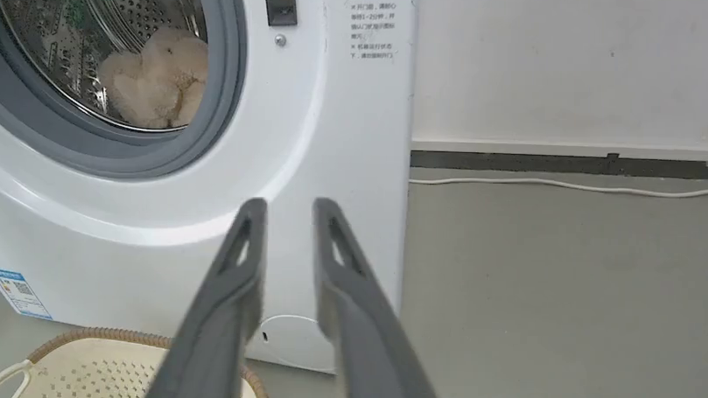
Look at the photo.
<question>Has the surface at (572,128) got more than 40 cm of space between it and the camera?</question>
<answer>yep</answer>
<question>what depth is the surface at (654,233) at
I need it in centimetres. Tell me briefly.</question>
<answer>Around 81.4 cm.</answer>
<question>From where this photo was taken, how far away is the surface at (497,98), in centimetres? Tell me briefly.</question>
<answer>Somewhere near 88.1 cm.</answer>
<question>Of the surface at (109,61) and the surface at (220,98), which has the smaller depth? Tell me briefly.</question>
<answer>It looks like the surface at (220,98) is nearer.</answer>
<question>How far is the surface at (108,266) from me, looking through this camera, in centimetres? Tell me briefly.</question>
<answer>Estimated at 50.3 cm.</answer>
<question>In this image, is the surface at (305,320) over 30 cm away from the camera?</question>
<answer>yep</answer>
<question>Kindly provide the distance between the surface at (497,98) and the surface at (109,61). I need it in centimetres. Tell me briefly.</question>
<answer>70.1 cm</answer>
